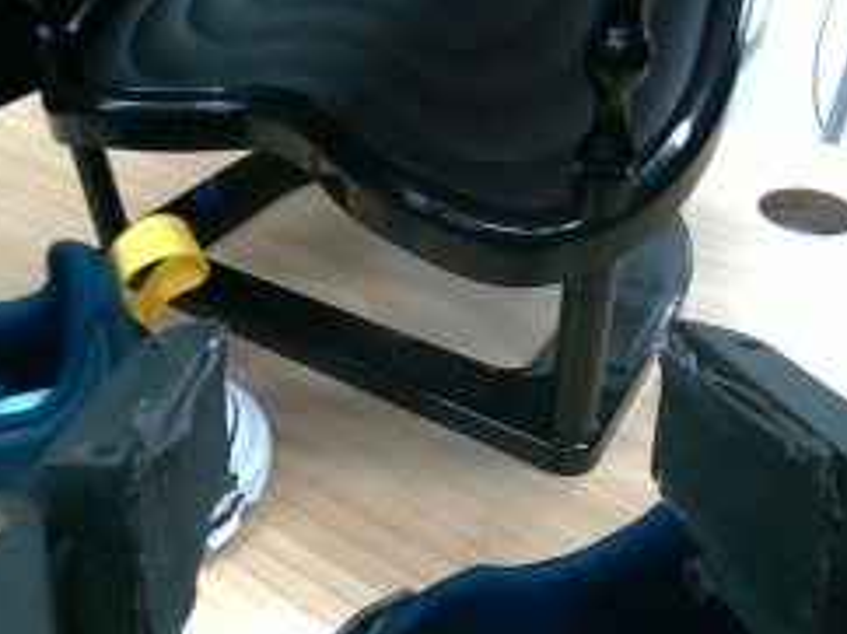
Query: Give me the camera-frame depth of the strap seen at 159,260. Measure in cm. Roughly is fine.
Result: Approximately 22 cm.
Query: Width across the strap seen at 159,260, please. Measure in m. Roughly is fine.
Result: My estimate is 0.03 m.
